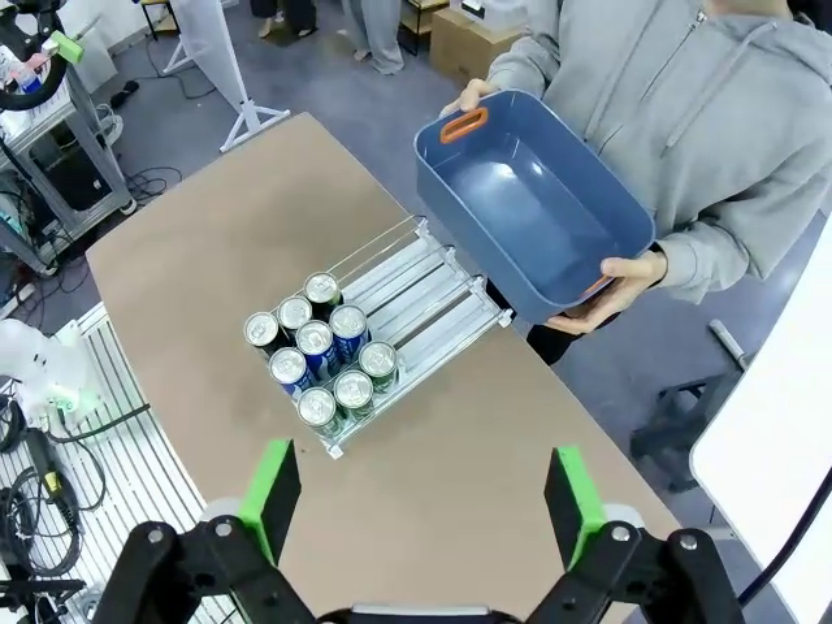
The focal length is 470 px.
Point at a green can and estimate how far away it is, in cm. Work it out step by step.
Pixel: (377, 356)
Edge pixels: (360, 366), (398, 366)
Size in pixels = 398 - 360 = 38 px
Physical size ≈ 5.1 cm
Depth = focal length · physical size / size in pixels = 470 · 5.1 / 38 = 63.1 cm
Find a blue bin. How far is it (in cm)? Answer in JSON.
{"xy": [527, 198], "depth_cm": 62.0}
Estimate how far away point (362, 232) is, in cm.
86.5
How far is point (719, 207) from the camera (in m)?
0.550
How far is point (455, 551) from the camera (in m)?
0.664
